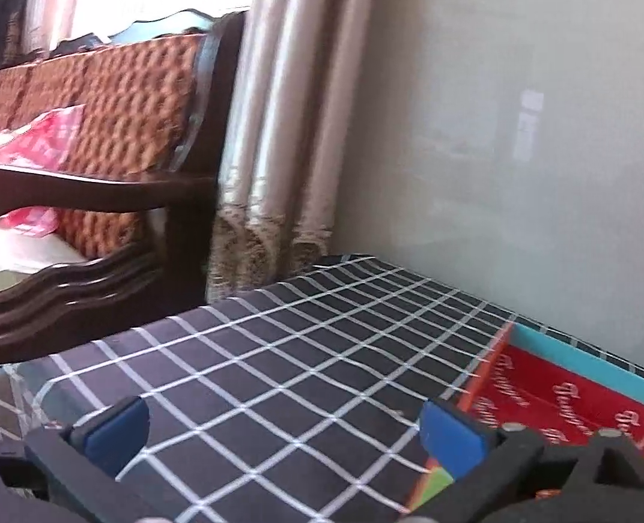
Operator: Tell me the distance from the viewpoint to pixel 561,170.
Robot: 558 mm
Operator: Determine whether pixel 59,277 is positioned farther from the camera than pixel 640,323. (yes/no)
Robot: Yes
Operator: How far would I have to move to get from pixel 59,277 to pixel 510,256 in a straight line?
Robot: 687 mm
